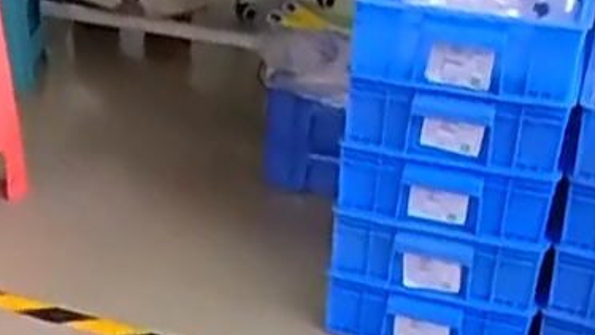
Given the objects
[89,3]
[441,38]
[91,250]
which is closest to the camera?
[441,38]

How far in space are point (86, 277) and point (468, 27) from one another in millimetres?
804

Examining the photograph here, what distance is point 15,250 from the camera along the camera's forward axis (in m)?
1.68

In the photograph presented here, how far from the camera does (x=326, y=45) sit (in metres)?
1.85

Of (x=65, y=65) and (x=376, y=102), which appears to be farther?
(x=65, y=65)

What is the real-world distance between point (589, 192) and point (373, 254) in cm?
29.2

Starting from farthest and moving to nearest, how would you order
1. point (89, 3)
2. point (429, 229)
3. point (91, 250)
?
point (89, 3) > point (91, 250) > point (429, 229)

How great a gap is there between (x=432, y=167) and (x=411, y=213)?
0.255 feet

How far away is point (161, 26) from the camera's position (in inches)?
81.15

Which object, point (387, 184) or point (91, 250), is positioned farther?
point (91, 250)

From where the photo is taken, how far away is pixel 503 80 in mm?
1207

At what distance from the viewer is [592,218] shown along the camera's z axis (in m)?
1.31

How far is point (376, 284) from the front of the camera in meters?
1.40

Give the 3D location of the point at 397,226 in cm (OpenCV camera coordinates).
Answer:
(13.3, 7.9, 136.7)

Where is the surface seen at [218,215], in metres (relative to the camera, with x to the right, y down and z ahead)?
(-0.162, 0.097, 2.057)

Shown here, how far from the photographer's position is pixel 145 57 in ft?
7.77

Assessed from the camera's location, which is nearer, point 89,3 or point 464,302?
point 464,302

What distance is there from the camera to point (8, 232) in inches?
66.42

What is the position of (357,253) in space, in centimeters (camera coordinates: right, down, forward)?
(8.2, 11.8, 139.8)

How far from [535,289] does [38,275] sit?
2.659 ft

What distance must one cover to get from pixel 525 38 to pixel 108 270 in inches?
32.92

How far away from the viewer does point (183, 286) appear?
5.242 ft

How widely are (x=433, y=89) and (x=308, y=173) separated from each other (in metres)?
0.61
